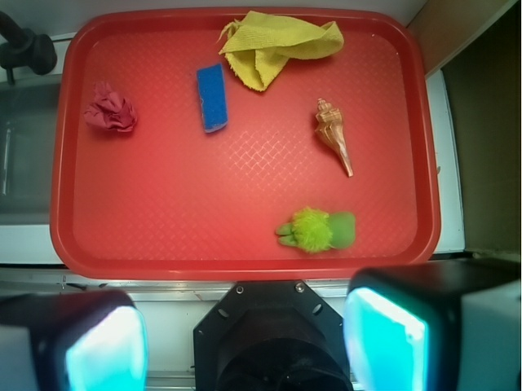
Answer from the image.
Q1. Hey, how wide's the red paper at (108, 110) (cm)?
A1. 5cm

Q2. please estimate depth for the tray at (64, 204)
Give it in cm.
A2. 27cm

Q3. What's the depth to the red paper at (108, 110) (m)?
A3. 0.26m

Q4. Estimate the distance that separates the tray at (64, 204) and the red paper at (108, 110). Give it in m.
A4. 0.11m

